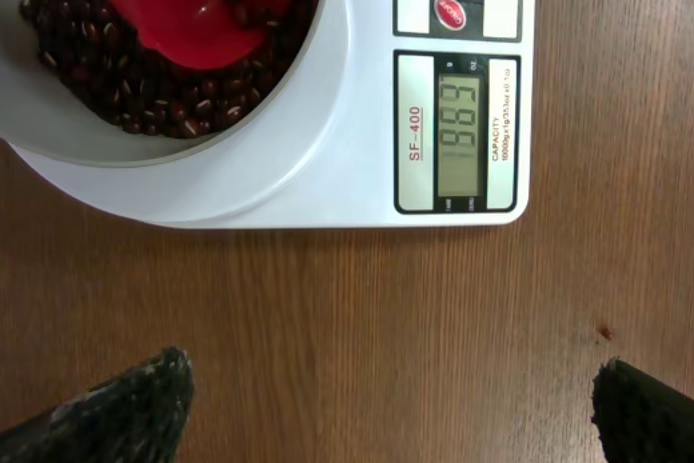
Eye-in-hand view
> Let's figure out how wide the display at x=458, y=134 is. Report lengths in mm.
19 mm
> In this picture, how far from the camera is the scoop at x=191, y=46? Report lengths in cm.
13.5 cm
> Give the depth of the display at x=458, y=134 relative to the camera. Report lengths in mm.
189 mm
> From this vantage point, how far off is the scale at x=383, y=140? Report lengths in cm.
18.3 cm
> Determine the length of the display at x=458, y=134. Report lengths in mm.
52 mm
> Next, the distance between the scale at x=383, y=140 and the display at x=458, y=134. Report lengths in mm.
33 mm
